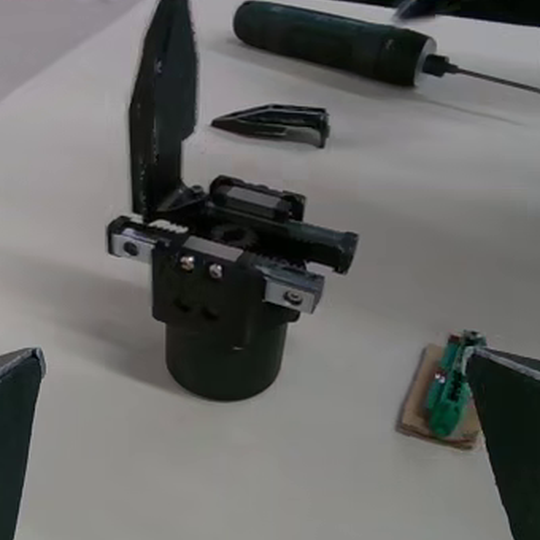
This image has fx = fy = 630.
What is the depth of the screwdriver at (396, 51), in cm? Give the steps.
Physical size ~ 4.1 cm
Endpoints: (390, 83), (401, 27)
Size in the image = sqrt((401 - 390)**2 + (83 - 27)**2) = 57 px
Depth = focal length * physical size / size in the image = 630 * 4.1 / 57 = 45.3 cm
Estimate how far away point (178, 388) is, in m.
0.239
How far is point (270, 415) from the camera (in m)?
0.231
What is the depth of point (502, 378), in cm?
9.0
